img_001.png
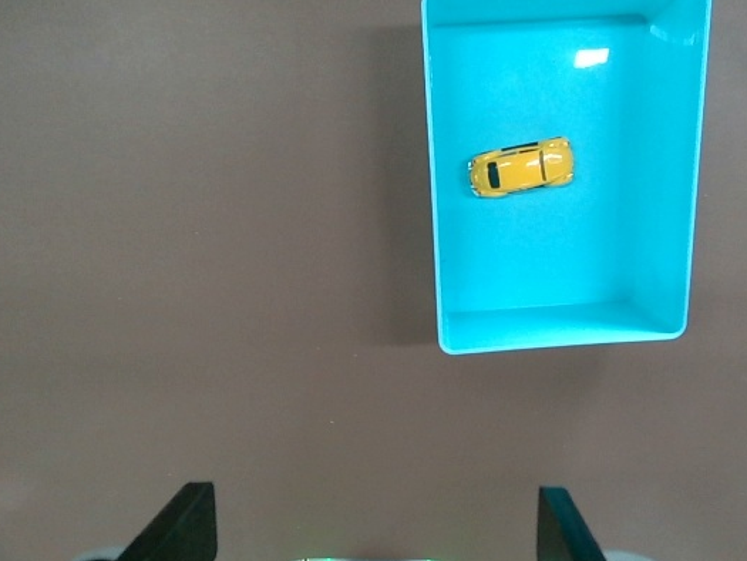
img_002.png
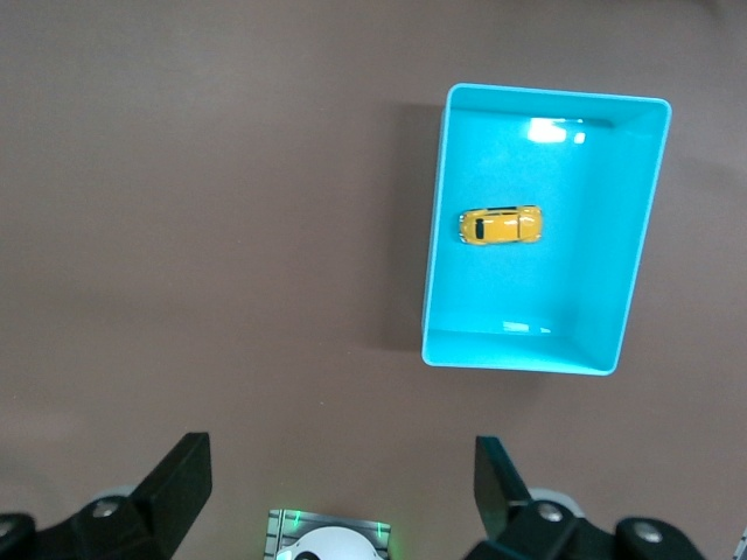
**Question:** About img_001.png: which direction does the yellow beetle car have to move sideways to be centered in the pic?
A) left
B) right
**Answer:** A)

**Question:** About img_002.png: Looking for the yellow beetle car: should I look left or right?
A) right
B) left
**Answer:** A)

